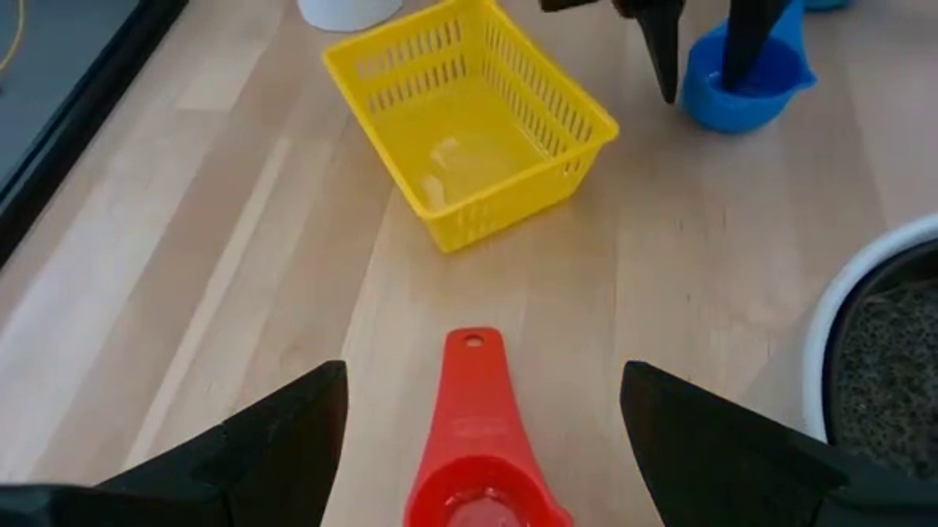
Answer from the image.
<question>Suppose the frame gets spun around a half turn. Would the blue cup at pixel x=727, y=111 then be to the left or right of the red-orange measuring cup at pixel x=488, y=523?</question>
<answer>left</answer>
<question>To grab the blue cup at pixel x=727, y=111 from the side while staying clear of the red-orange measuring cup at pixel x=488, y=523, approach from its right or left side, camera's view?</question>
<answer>right</answer>
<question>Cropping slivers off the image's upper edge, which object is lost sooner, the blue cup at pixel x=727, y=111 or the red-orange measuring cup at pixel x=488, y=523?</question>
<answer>the blue cup</answer>
